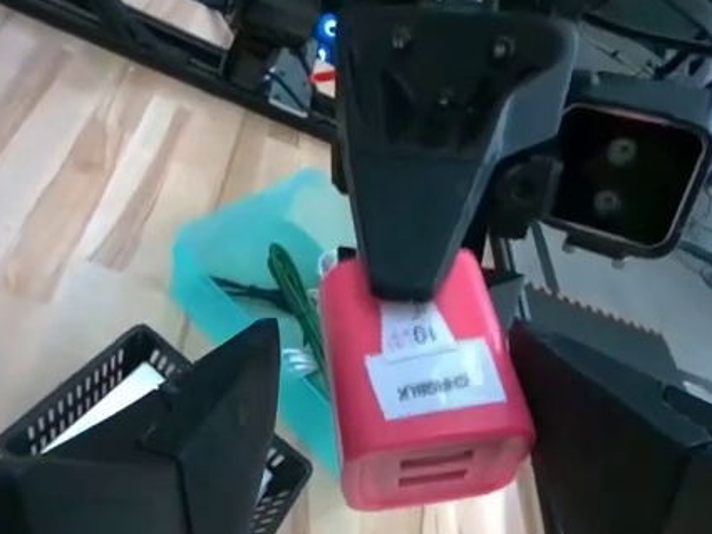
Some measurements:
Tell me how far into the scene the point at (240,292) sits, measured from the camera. Roughly 18.9 inches
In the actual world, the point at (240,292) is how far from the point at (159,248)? Roughly 3.2 inches
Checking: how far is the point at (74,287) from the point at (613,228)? Roughly 15.3 inches
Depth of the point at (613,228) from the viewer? Roughly 7.1 inches
